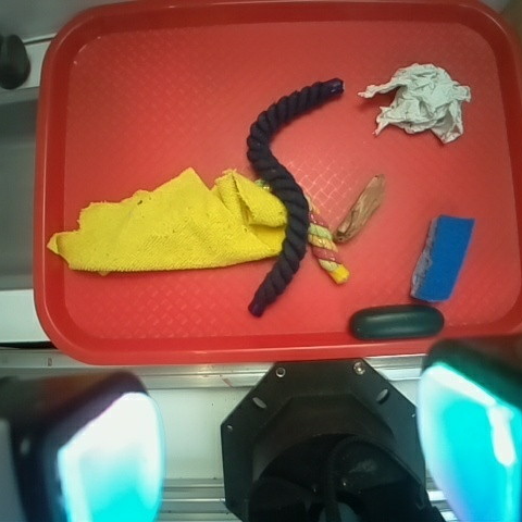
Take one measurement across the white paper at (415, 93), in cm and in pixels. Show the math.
True size: about 5.5 cm
Edges: (410, 133), (419, 64)
Size in the image = sqrt((419 - 410)^2 + (133 - 64)^2) = 70 px
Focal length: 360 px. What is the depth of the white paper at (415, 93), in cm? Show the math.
Depth = focal length * true size / size in the image = 360 * 5.5 / 70 = 28.3 cm
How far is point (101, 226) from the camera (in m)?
0.280
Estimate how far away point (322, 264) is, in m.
0.286
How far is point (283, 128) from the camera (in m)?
0.300
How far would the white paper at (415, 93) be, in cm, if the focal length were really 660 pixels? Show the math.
Depth = focal length * true size / size in the image = 660 * 5.5 / 70 = 51.9 cm
